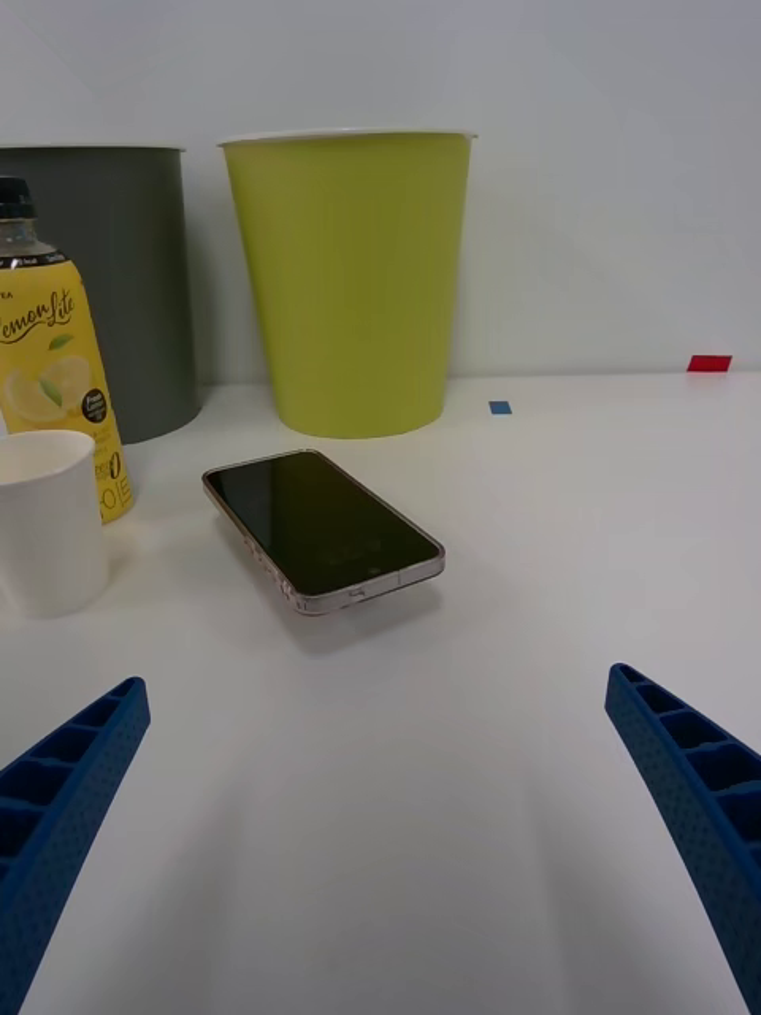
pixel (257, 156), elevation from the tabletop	21.7 cm
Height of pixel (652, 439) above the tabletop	0.0 cm
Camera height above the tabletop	20.0 cm
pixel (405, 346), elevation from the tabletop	7.7 cm
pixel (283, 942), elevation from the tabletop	0.0 cm
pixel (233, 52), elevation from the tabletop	30.3 cm
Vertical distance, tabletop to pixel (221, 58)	29.9 cm
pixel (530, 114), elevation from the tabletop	24.8 cm
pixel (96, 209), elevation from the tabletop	18.6 cm
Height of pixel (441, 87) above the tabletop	27.1 cm
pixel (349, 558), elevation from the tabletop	4.0 cm
